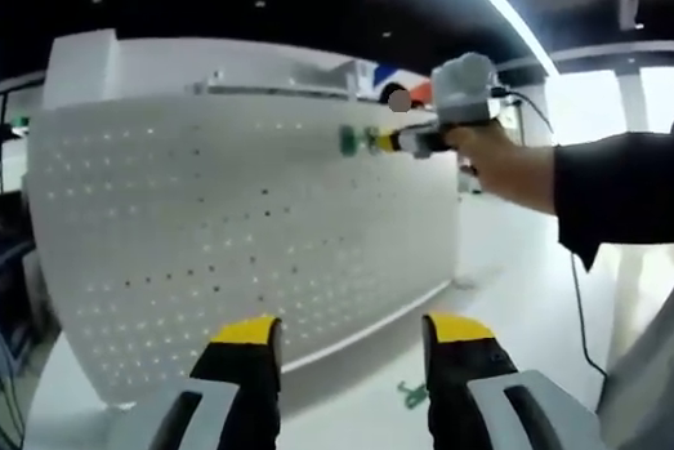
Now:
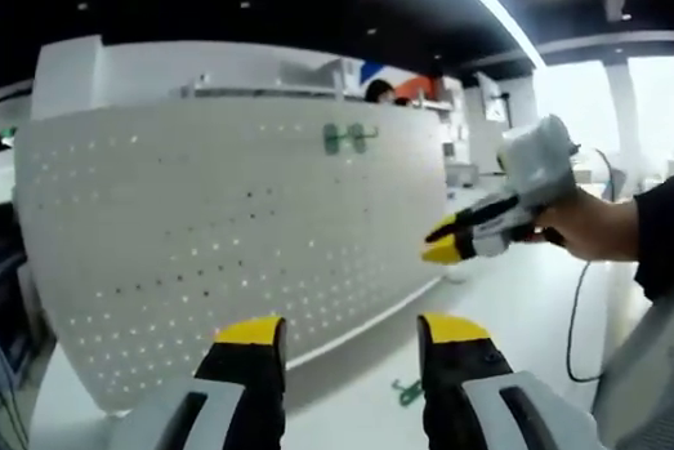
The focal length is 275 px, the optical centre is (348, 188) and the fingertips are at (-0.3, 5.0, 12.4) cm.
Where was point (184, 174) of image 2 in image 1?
[198, 169]
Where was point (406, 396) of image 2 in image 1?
[412, 399]
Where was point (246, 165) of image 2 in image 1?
[260, 163]
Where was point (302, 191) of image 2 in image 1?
[316, 190]
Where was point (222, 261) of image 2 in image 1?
[233, 257]
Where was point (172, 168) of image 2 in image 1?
[184, 163]
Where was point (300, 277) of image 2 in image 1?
[311, 276]
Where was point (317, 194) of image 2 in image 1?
[331, 193]
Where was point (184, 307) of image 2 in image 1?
[194, 302]
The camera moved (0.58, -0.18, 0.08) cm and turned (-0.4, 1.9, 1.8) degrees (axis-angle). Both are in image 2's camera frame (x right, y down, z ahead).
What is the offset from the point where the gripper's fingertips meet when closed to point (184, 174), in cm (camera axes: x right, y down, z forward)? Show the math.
Match in image 1: (198, 169)
Lens distortion: too large to triangulate
Depth by eye ≈ 25.5 cm
Right of the camera ≈ -17.4 cm
Down from the camera ≈ -1.5 cm
From the fingertips = (right, down, depth) − fingertips = (-17.4, -1.5, 25.5) − (-0.3, 5.0, 12.4) = (-17.1, -6.5, 13.1) cm
Between the fingers? no
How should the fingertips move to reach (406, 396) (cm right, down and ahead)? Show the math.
Match in image 1: (412, 399)
Lens distortion: too large to triangulate
Depth by eye ≈ 24.3 cm
Right of the camera ≈ 6.6 cm
Down from the camera ≈ 23.7 cm
From the fingertips = (right, down, depth) − fingertips = (6.6, 23.7, 24.3) − (-0.3, 5.0, 12.4) = (6.9, 18.7, 11.9) cm
Between the fingers? no
